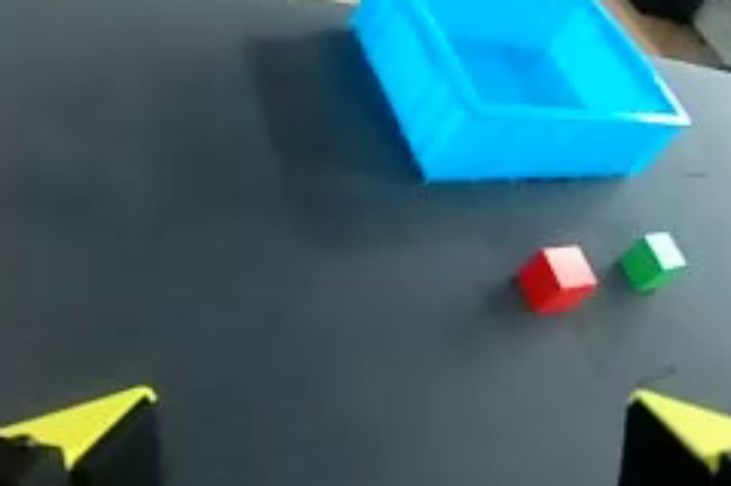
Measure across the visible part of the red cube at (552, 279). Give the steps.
Real span: about 4.6 cm
Opposite edges: (520, 296), (588, 262)
Span in pixels = sqrt((588 - 520)^2 + (296 - 262)^2) = 76 px
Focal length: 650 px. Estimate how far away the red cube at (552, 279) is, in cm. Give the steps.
Distance from the camera = focal length * real span / span in pixels = 650 * 4.6 / 76 = 39.3 cm
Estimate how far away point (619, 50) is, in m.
0.53
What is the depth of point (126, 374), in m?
0.24
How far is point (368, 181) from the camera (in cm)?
38.6
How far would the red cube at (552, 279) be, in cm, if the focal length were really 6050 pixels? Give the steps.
Distance from the camera = focal length * real span / span in pixels = 6050 * 4.6 / 76 = 366.2 cm
